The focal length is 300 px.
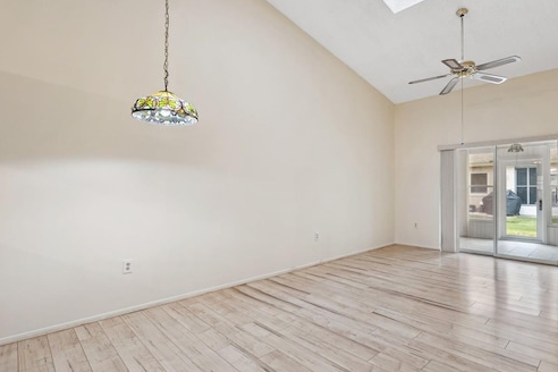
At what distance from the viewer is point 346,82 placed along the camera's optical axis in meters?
5.63

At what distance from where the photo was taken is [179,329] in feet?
9.36

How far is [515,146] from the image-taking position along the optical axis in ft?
16.7

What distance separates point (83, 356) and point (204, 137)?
8.05ft

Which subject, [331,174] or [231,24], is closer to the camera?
[231,24]

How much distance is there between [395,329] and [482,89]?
5039mm

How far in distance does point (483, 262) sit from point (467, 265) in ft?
1.51

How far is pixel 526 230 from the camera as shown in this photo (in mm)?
5559

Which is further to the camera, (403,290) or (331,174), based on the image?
(331,174)

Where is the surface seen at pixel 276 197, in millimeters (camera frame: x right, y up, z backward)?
(-13, -186, -4527)

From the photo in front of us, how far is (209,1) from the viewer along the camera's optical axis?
3.97 meters

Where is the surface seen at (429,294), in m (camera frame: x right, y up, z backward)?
(1.84, -1.32, -3.38)

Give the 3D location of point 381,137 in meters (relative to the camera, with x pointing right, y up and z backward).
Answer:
(2.32, 1.07, -6.37)

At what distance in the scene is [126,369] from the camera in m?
2.26

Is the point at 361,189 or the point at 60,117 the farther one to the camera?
the point at 361,189

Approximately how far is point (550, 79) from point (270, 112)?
4.71m

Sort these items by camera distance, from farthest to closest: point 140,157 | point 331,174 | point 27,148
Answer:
point 331,174 > point 140,157 > point 27,148

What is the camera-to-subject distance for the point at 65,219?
302 cm

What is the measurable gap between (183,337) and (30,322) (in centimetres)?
137

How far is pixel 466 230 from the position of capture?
6421 millimetres

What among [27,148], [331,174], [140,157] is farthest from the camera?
[331,174]

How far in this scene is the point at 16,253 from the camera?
2832 millimetres

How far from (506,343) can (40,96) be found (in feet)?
15.0
